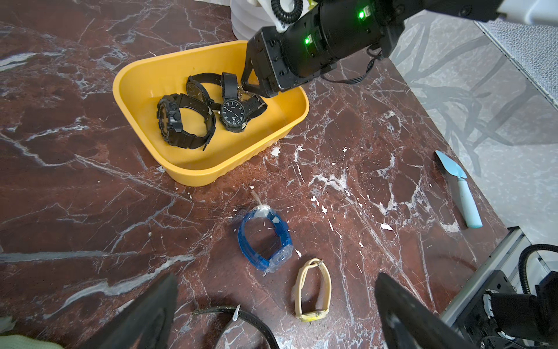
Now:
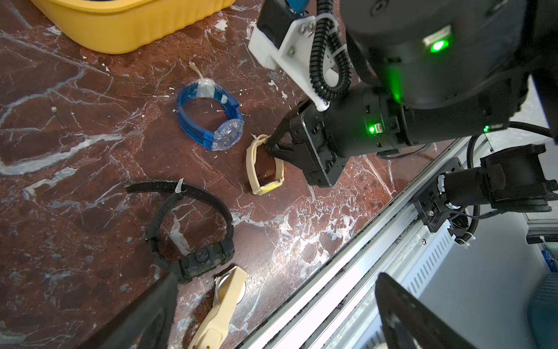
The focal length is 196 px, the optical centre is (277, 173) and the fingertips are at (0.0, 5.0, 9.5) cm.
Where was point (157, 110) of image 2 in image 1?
[222, 230]
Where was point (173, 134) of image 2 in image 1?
[232, 253]
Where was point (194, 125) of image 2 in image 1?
[249, 245]
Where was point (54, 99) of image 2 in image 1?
[151, 226]
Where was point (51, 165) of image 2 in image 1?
[139, 285]
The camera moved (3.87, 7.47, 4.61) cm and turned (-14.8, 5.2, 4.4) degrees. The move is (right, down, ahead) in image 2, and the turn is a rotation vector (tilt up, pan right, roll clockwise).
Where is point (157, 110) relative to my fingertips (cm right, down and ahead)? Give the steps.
Same point in image 1: (222, 230)
Lens distortion: small, but non-square pixels can throw off triangulation
Estimated depth ≈ 21.4 cm
Right of the camera ≈ -13.2 cm
Down from the camera ≈ -6.5 cm
Offset = (right, down, depth) − fingertips = (-13.2, -6.5, 21.4) − (0.0, 5.0, 9.5) = (-13.2, -11.5, 11.9) cm
Between the fingers? no
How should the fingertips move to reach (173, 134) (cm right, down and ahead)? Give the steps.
Same point in image 1: (232, 253)
Lens distortion: small, but non-square pixels can throw off triangulation
Estimated depth ≈ 21.6 cm
Right of the camera ≈ -11.5 cm
Down from the camera ≈ -4.0 cm
Offset = (right, down, depth) − fingertips = (-11.5, -4.0, 21.6) − (0.0, 5.0, 9.5) = (-11.5, -9.0, 12.1) cm
Between the fingers? no
